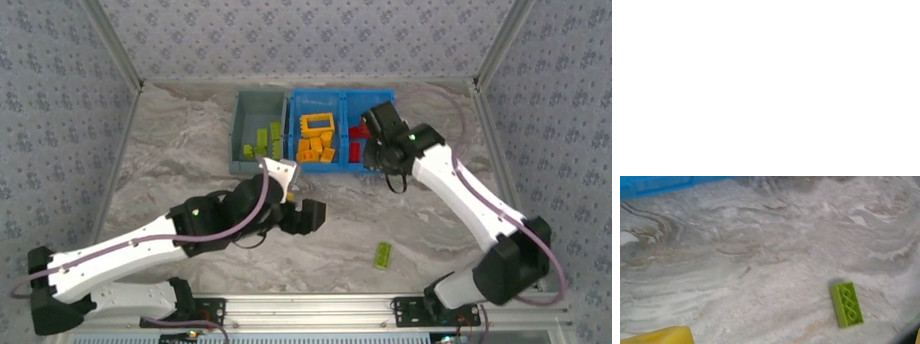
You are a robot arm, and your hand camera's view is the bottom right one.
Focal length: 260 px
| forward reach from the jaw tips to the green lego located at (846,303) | 240mm. |
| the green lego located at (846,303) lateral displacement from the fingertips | Right by 65mm. |
